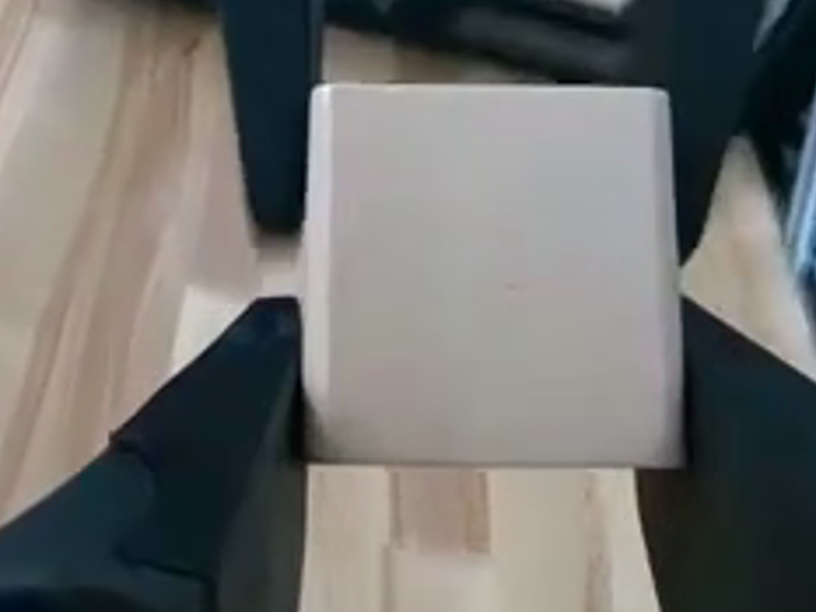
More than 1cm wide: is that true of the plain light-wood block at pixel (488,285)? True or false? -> true
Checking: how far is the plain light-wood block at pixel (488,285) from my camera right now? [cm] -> about 9.1cm
